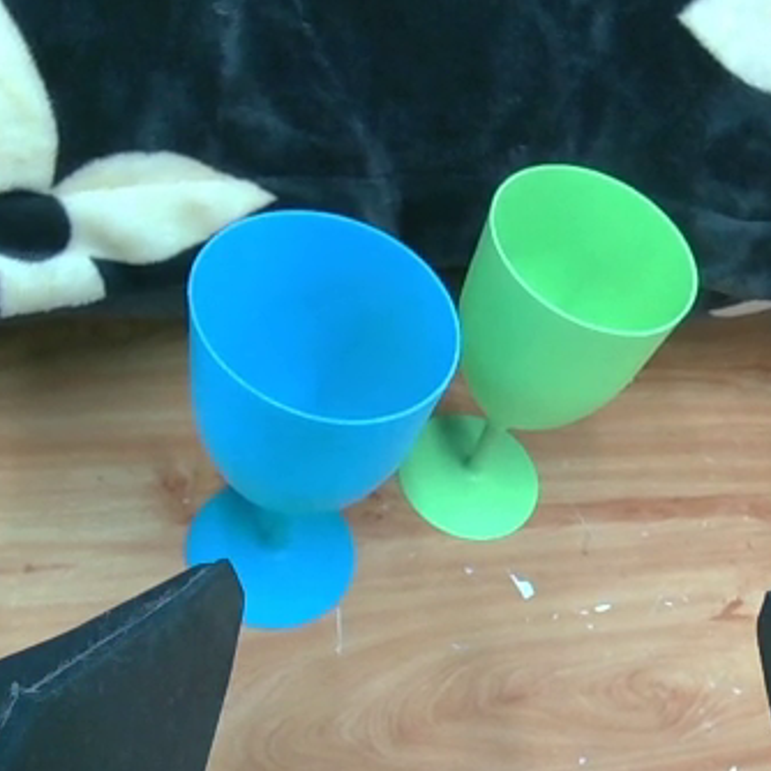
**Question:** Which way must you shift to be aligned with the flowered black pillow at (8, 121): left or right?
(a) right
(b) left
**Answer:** b

